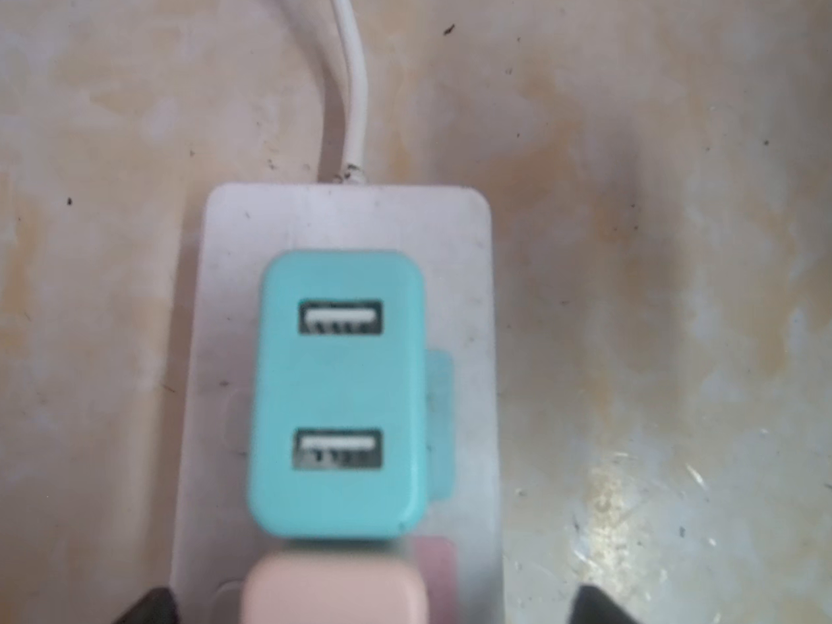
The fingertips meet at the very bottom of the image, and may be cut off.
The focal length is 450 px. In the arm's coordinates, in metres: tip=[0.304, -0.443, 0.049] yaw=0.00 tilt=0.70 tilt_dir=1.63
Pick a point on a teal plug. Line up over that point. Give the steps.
Teal plug: pixel (339, 445)
Where the gripper would land: (370, 617)
Error right in the image ≈ -0.002 m
Error up in the image ≈ 0.031 m
Image right, in the arm's axes = (cos(yaw), sin(yaw)) = (cos(0.00), sin(0.00)) = (1.000, 0.000)
Image up, in the arm's axes = (-sin(yaw), cos(yaw)) = (0.000, 1.000)
Move = error right × image right + error up × image up = -0.002 × (1.000, 0.000) + 0.031 × (0.000, 1.000) = (-0.002, 0.031) m
Target = tip + move = (0.304, -0.443) + (-0.002, 0.031) = (0.302, -0.412) m
Length of the move = √((-0.002)² + 0.031²) = 0.031 m
Lined up before moving (within 0.02 m)? 0.031 ≥ 0.02, so no
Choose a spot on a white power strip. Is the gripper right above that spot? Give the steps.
White power strip: pixel (432, 223)
Where the gripper would land: (370, 617)
Error right in the image ≈ 0.017 m
Error up in the image ≈ 0.087 m
Image right, in the arm's axes = (cos(yaw), sin(yaw)) = (cos(0.00), sin(0.00)) = (1.000, 0.000)
Image up, in the arm's axes = (-sin(yaw), cos(yaw)) = (0.000, 1.000)
Move = error right × image right + error up × image up = 0.017 × (1.000, 0.000) + 0.087 × (0.000, 1.000) = (0.017, 0.087) m
Target = tip + move = (0.304, -0.443) + (0.017, 0.087) = (0.321, -0.356) m
Length of the move = √(0.017² + 0.087²) = 0.089 m
Lined up (within 0.02 m)? 0.089 ≥ 0.02, so no
